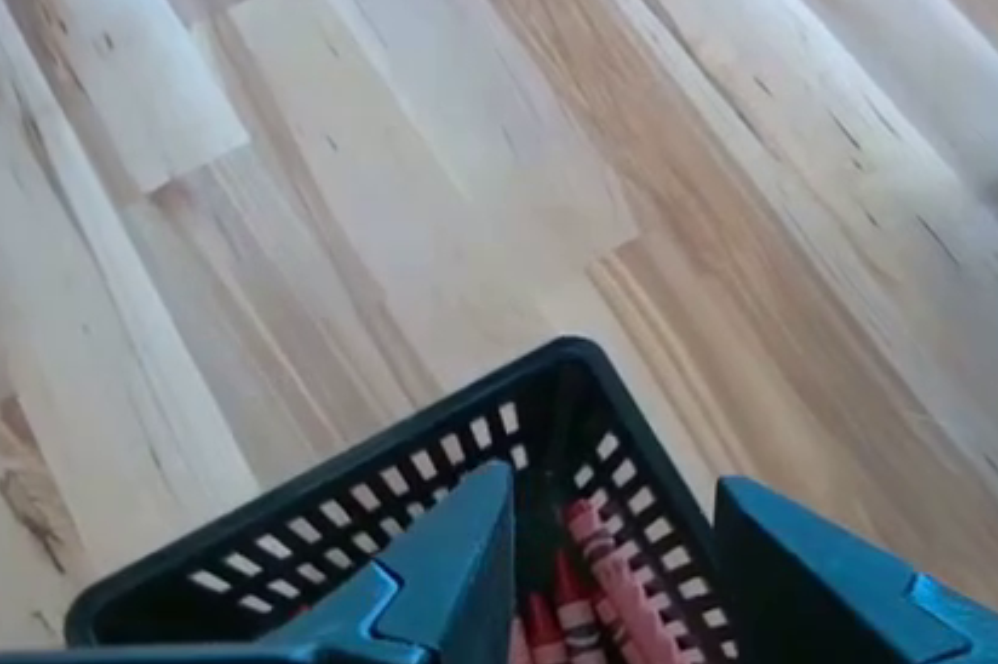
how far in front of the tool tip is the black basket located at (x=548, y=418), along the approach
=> Roughly 2.6 inches ahead of the tips.
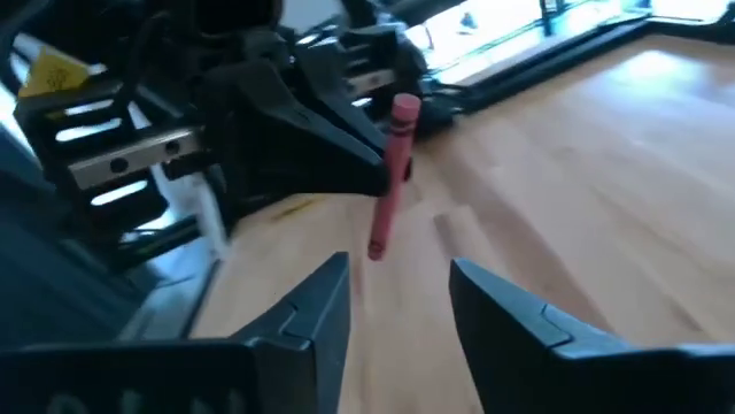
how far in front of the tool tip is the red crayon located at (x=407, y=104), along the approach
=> Roughly 1.1 inches ahead of the tips.
